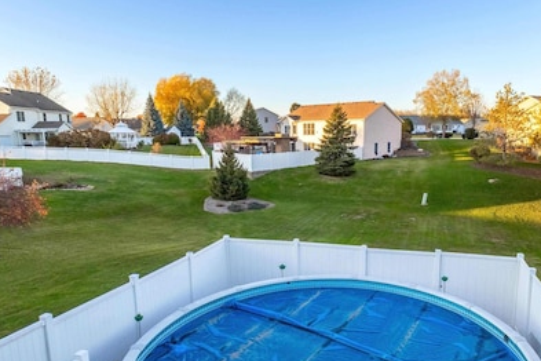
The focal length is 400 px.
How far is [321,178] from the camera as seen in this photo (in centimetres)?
2753

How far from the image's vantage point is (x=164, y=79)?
68.8 meters

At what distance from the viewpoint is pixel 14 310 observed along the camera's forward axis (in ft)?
27.4

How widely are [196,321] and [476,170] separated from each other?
26661mm

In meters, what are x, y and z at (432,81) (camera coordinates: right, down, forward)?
(24.42, -14.71, 58.63)

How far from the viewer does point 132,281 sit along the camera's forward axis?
6859mm

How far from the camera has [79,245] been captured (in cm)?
1428

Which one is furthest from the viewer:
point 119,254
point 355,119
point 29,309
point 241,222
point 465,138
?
point 465,138

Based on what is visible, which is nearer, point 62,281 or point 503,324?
point 503,324

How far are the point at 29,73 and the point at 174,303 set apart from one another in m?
62.5

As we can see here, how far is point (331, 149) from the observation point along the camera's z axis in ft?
93.4

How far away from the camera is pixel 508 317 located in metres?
7.69

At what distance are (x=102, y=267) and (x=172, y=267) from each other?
4139 mm

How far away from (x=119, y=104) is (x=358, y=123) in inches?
1823

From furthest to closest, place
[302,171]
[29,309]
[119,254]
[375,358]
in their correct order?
[302,171], [119,254], [29,309], [375,358]

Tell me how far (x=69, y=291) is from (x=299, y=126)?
1372 inches

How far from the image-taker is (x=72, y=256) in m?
12.7

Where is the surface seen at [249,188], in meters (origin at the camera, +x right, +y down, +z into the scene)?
(-1.07, 0.46, 23.61)

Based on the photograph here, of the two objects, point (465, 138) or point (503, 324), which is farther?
point (465, 138)

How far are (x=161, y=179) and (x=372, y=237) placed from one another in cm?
1622

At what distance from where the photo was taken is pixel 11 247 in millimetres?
14183

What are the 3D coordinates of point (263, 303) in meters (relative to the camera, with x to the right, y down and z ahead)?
(-0.11, 2.45, 7.98)

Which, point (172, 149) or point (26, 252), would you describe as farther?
point (172, 149)
